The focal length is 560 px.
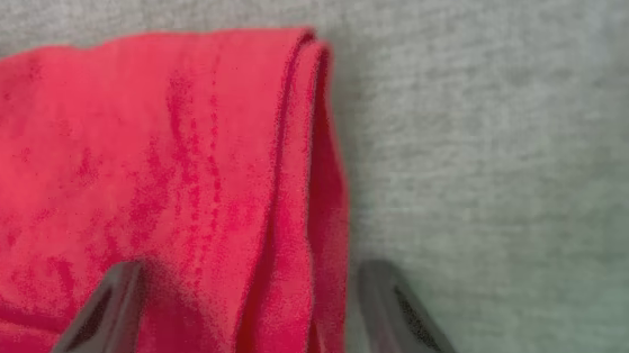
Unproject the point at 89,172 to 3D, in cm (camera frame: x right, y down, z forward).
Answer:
(-4.5, -0.1, 10.7)

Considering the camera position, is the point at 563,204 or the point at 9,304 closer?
the point at 563,204

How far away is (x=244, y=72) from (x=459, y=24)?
3.4 cm

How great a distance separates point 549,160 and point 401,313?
0.031m

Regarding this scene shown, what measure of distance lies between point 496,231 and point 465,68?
25 mm

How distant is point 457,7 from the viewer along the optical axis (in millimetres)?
89

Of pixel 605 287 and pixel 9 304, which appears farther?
pixel 9 304

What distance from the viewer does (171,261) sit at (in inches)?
4.00

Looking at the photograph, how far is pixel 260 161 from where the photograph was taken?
0.092m

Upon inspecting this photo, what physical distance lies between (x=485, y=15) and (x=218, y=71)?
1.66 inches

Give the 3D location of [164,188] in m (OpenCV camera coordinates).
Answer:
(-0.028, 0.002, 0.101)

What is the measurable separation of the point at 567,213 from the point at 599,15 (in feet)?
0.091

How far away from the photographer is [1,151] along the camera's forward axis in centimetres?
11.2

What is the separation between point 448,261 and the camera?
91 mm

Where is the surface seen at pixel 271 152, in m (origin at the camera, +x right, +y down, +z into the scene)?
(-0.007, -0.004, 0.091)

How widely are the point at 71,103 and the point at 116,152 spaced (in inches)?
0.59

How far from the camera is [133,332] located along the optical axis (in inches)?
3.55

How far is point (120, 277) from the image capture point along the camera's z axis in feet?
0.310

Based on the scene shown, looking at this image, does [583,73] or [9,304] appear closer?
[583,73]

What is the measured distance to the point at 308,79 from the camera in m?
0.091

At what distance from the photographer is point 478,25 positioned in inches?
3.48
